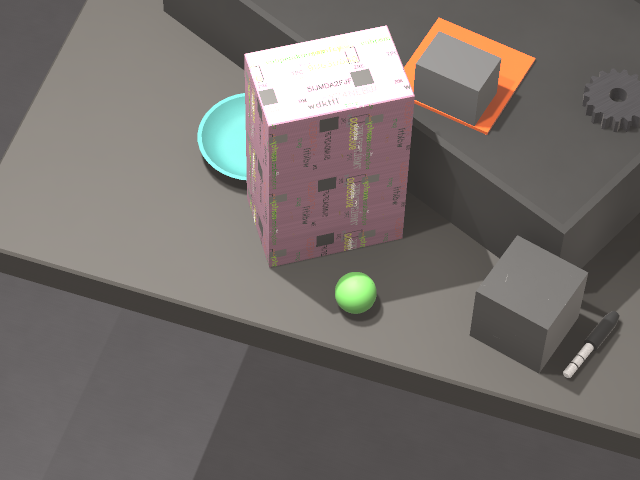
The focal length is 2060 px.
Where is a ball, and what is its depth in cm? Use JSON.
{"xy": [355, 292], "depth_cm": 138.8}
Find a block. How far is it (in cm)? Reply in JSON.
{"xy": [456, 78], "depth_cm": 147.3}
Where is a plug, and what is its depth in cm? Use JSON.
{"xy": [593, 341], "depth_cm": 138.8}
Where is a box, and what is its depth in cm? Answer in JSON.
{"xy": [327, 144], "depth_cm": 133.3}
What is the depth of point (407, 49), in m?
1.544
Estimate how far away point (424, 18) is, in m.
1.562
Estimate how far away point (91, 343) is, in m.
2.470
